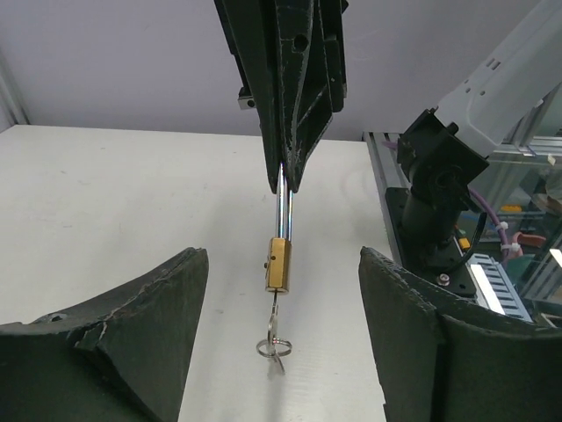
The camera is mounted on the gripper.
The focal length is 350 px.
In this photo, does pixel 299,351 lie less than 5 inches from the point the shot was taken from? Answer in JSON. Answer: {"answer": false}
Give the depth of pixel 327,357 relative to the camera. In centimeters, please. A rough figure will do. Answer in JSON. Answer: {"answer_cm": 31}
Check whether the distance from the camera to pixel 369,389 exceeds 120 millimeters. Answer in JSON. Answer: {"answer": true}
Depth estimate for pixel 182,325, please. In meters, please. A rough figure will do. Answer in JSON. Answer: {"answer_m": 0.11}
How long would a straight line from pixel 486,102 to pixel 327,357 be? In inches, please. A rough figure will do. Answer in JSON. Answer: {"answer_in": 11}
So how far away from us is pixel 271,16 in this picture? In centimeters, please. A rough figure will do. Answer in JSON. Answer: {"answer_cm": 19}
